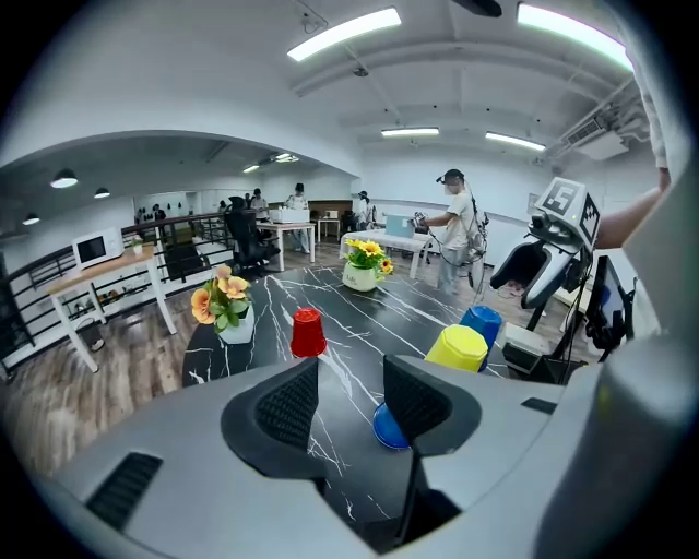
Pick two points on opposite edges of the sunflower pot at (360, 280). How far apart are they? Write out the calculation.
True span ≈ 12.5 cm
Edges: (343, 273), (376, 282)
Span in pixels = √((376 − 343)² + (282 − 273)²) = 34 px
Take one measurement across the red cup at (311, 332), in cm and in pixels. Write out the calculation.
True span ≈ 5.4 cm
Edges: (293, 332), (322, 332)
Span in pixels = 322 − 293 = 29 px
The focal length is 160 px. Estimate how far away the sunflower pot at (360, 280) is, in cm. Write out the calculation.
Depth = focal length × true span ÷ span in pixels = 160 × 12.5 ÷ 34 = 58.8 cm
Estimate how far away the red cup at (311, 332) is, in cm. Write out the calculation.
Depth = focal length × true span ÷ span in pixels = 160 × 5.4 ÷ 29 = 29.8 cm
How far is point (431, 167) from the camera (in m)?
3.737
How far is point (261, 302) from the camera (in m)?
0.454
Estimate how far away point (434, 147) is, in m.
3.518
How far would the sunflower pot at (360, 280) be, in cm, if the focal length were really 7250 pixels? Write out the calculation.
Depth = focal length × true span ÷ span in pixels = 7250 × 12.5 ÷ 34 = 2665.4 cm
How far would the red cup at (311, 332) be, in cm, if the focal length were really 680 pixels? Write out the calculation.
Depth = focal length × true span ÷ span in pixels = 680 × 5.4 ÷ 29 = 126.6 cm
